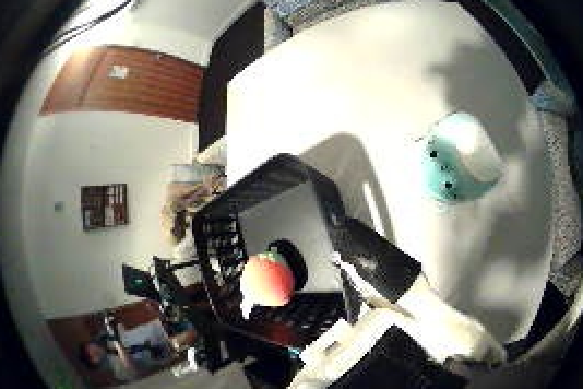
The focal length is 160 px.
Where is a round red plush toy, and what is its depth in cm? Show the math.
Position in the image: (267, 278)
Edges: (257, 256), (271, 305)
Span in the image = √((271 − 257)² + (305 − 256)²) = 51 px
True span ≈ 10.2 cm
Depth = focal length × true span / span in the image = 160 × 10.2 / 51 = 32.0 cm
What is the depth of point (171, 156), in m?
2.035
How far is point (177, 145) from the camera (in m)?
2.106
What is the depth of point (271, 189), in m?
0.333
